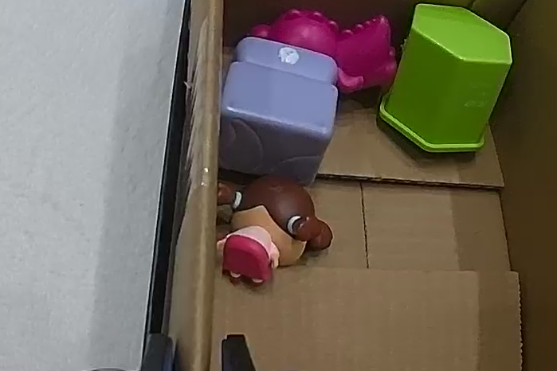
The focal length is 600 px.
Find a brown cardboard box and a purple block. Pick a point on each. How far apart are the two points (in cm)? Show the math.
Brown cardboard box: pixel (499, 278), depth ≈ 22.0 cm
Purple block: pixel (277, 112), depth ≈ 20.2 cm
Gap across the image ≈ 11.4 cm
Depth gap = 22.0 - 20.2 = 1.8 cm
Straight-line distance = √(gap across the image² + depth gap²) = √(11.4² + 1.8²) = 11.5 cm
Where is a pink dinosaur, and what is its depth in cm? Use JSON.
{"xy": [362, 51], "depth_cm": 23.0}
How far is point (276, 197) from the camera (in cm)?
21.3
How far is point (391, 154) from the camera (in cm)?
24.5
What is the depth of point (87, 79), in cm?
26.8
